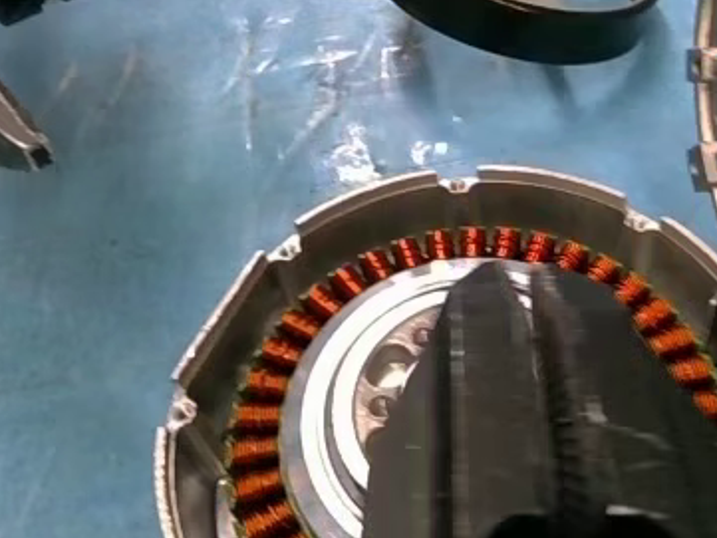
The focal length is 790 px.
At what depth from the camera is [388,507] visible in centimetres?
6.5

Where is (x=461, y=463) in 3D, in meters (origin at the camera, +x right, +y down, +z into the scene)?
(0.008, 0.016, 0.064)

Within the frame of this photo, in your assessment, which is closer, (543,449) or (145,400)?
(543,449)

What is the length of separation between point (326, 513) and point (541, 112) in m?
0.14

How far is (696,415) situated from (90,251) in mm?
167

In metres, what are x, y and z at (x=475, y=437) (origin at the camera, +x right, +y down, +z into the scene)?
(0.010, 0.014, 0.066)

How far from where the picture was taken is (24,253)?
0.21 m

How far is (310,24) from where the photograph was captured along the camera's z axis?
250 mm

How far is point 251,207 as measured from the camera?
20.5 cm

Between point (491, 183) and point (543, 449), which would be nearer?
point (543, 449)

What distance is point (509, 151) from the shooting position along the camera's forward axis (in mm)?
205

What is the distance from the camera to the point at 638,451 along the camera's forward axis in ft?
0.21

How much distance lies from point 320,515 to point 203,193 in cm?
11.9

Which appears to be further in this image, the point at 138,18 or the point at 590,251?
the point at 138,18

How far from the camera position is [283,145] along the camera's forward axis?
0.22 metres

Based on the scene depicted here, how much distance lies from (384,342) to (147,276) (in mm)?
91

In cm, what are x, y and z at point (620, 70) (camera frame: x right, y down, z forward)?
(7.7, -5.8, 22.0)

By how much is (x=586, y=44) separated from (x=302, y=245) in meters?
0.10

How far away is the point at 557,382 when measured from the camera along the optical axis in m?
0.07

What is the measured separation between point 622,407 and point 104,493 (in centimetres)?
12.4

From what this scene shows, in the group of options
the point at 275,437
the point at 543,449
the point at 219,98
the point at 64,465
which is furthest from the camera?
the point at 219,98

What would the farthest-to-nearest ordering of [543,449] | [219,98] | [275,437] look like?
[219,98] → [275,437] → [543,449]

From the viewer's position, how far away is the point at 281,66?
0.785 feet
